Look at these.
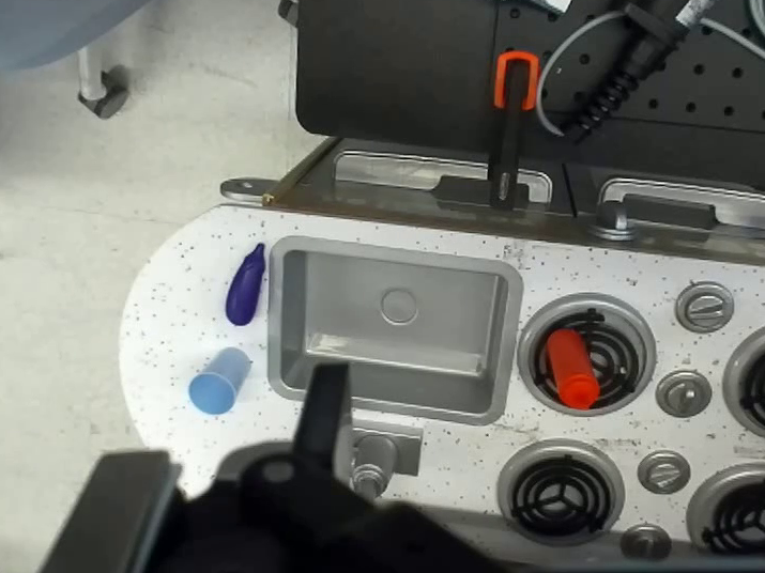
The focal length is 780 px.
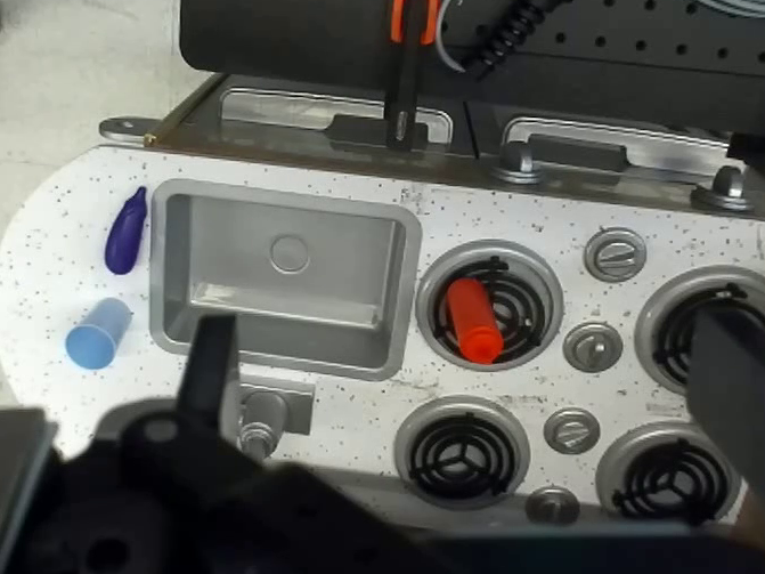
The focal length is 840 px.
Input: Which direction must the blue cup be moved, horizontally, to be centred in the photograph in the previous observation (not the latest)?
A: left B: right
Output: B
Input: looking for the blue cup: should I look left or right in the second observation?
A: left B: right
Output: A
